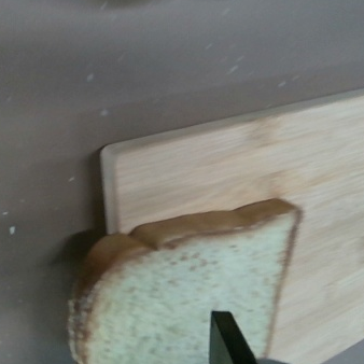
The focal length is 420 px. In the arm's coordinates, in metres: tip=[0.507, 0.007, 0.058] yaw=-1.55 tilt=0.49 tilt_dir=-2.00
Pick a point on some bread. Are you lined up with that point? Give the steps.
Bread: pixel (181, 293)
Where the gripper would land: (47, 248)
Gap right in the picture ≈ 0.063 m
Gap up in the picture ≈ -0.027 m
Picture right, in the arm's axes = (cos(yaw), sin(yaw)) = (cos(-1.55), sin(-1.55)) = (0.021, -1.000)
Picture up, in the arm's axes = (-sin(yaw), cos(yaw)) = (1.000, 0.021)
Move = gap right × picture right + gap up × picture up = 0.063 × (0.021, -1.000) + (-0.027) × (1.000, 0.021) = (-0.026, -0.064) m
Goal = tip + move = (0.507, 0.007) + (-0.026, -0.064) = (0.481, -0.057) m
Length of the move = √((-0.026)² + (-0.064)²) = 0.069 m
Lined up (within 0.02 m)? 0.069 ≥ 0.02, so no
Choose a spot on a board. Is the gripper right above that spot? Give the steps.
Board: pixel (294, 180)
Where the gripper would land: (47, 248)
Gap right in the picture ≈ 0.160 m
Gap up in the picture ≈ 0.017 m
Picture right, in the arm's axes = (cos(yaw), sin(yaw)) = (cos(-1.55), sin(-1.55)) = (0.021, -1.000)
Picture up, in the arm's axes = (-sin(yaw), cos(yaw)) = (1.000, 0.021)
Move = gap right × picture right + gap up × picture up = 0.160 × (0.021, -1.000) + 0.017 × (1.000, 0.021) = (0.020, -0.160) m
Goal = tip + move = (0.507, 0.007) + (0.020, -0.160) = (0.527, -0.153) m
Length of the move = √(0.020² + (-0.160)²) = 0.161 m
Lined up (within 0.02 m)? 0.161 ≥ 0.02, so no
